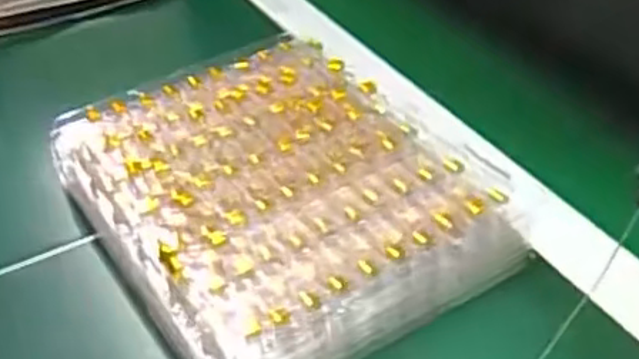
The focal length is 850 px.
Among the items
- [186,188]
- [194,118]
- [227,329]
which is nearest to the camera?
[227,329]

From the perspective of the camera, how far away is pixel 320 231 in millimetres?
458

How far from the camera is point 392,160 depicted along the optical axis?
506 mm

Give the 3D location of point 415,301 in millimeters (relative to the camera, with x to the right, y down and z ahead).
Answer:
(49, 62, 431)

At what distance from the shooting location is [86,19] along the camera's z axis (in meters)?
0.853

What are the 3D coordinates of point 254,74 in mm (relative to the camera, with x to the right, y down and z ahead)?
(-44, -72, 585)

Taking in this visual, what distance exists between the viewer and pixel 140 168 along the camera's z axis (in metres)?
0.520

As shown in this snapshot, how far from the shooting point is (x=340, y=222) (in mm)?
461

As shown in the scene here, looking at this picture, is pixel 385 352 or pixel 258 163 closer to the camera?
pixel 385 352

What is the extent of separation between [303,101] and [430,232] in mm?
150

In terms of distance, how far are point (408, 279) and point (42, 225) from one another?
26.1cm

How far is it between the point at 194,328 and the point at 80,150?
0.594 feet

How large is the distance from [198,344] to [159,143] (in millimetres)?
163

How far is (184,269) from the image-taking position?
44.2cm

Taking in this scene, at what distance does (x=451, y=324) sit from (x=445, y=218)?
0.057 metres

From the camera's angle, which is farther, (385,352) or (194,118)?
(194,118)

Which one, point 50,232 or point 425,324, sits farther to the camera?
point 50,232

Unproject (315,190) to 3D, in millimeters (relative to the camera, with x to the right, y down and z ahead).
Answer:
(-2, 6, 488)

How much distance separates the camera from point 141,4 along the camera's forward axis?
33.05 inches

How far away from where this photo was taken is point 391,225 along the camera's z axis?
45.8 centimetres

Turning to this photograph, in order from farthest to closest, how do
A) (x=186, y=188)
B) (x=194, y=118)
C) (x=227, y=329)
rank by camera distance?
1. (x=194, y=118)
2. (x=186, y=188)
3. (x=227, y=329)

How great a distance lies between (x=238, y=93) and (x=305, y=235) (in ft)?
0.506

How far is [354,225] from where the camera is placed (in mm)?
460
